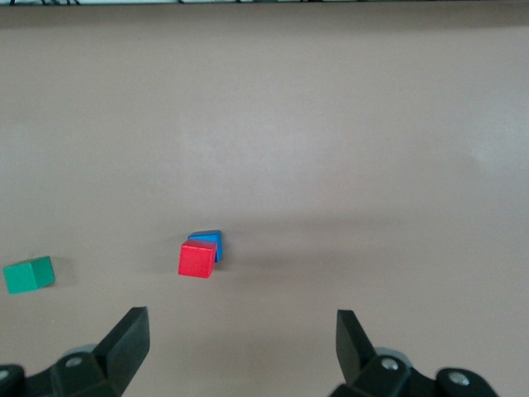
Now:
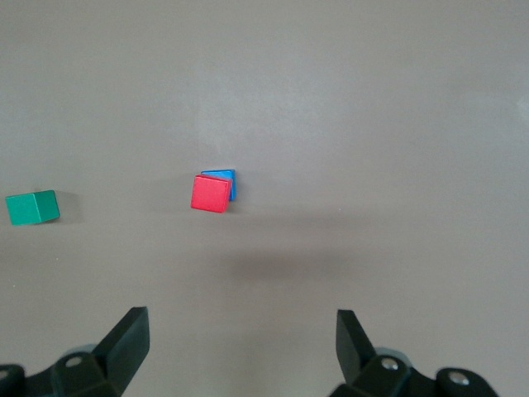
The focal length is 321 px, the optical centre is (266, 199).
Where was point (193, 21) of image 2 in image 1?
[176, 97]
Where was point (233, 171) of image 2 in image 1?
[218, 233]
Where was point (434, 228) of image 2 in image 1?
[411, 276]
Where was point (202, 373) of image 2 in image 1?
out of view
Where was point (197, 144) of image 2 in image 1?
[183, 208]
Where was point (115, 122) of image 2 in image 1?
[106, 191]
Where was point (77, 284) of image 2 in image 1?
[72, 345]
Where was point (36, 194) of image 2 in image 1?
[33, 263]
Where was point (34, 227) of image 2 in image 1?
[30, 292]
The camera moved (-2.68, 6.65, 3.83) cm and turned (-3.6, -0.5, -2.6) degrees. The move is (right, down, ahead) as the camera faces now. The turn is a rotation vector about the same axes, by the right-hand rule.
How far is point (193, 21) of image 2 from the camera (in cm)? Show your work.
Match in image 1: (176, 97)
Lens distortion: small
With the camera's turn undone = (176, 97) rotated by (3.6, 0.5, 2.6) degrees = (182, 71)
Parallax in y = 71 - 21 = 50 px
Pixels from centre = 71 - 199 = -128 px
Depth = (focal length · move down - pixels from centre · move ahead) / parallax = (321 · 6.65 - (-128) · 3.83) / 50 = (2134.65 - (-490.24)) / 50 = 2624.89 / 50 = 52.5 cm
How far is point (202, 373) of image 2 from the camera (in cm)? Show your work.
Match in image 1: out of view, so can't triangulate
Depth ≈ 60.8 cm
